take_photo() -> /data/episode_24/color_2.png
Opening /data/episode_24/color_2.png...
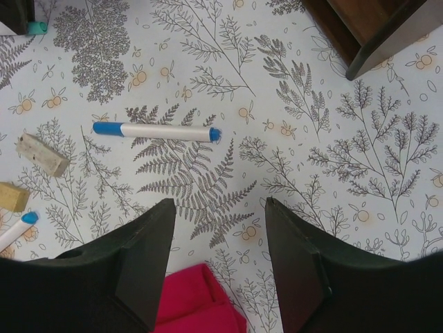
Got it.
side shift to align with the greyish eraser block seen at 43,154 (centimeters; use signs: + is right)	-17
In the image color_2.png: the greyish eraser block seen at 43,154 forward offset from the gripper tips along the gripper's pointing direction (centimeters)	10
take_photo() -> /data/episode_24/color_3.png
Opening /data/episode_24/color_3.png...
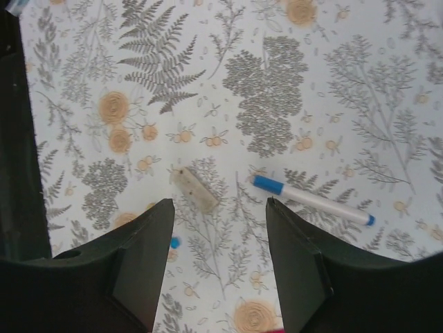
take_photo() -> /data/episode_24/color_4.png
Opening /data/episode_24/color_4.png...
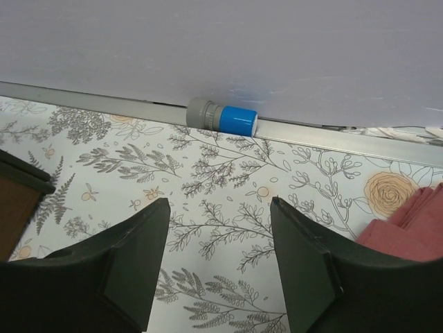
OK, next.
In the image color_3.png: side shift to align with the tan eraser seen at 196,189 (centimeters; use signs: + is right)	-3
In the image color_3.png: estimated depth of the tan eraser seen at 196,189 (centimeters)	29
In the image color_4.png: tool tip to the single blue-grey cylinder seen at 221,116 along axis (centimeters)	12
